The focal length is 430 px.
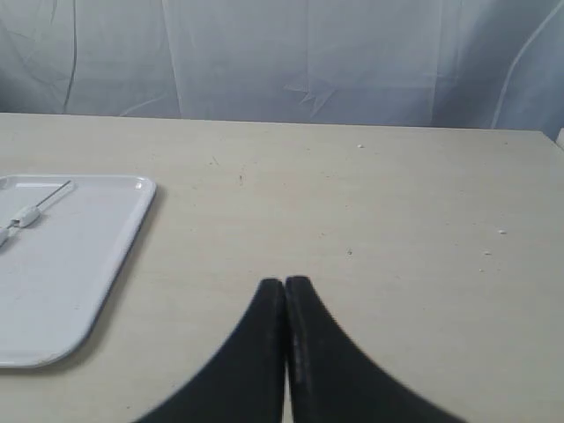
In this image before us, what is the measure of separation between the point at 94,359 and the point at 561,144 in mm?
658

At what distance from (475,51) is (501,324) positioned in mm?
524

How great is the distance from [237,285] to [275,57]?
1.653 ft

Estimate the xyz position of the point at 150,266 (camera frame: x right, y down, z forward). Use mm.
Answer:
(-119, 67, 396)

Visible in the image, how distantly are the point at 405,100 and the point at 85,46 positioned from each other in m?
0.594

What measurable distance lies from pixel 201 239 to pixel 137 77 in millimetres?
513

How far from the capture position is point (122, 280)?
1.245 feet

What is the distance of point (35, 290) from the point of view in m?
0.368

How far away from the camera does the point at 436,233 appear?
446 millimetres

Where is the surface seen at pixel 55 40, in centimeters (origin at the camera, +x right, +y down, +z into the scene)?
(-42.0, -28.3, 81.5)

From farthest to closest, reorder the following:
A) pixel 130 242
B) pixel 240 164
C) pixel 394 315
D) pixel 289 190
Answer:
pixel 240 164 → pixel 289 190 → pixel 130 242 → pixel 394 315

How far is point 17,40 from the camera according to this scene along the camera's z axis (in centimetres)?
82.8

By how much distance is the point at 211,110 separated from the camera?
32.99 inches

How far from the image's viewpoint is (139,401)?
0.286 meters

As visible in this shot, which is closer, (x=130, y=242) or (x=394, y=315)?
(x=394, y=315)

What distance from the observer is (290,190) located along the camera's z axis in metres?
0.514

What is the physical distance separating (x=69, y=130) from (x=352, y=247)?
0.467 metres

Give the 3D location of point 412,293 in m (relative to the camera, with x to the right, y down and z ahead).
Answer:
(0.113, 0.086, 0.373)

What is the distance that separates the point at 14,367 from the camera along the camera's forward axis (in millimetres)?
304

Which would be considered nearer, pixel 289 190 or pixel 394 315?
pixel 394 315

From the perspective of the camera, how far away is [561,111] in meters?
0.754

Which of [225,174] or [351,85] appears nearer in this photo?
[225,174]

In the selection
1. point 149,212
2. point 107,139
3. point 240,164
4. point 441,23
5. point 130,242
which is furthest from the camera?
point 441,23
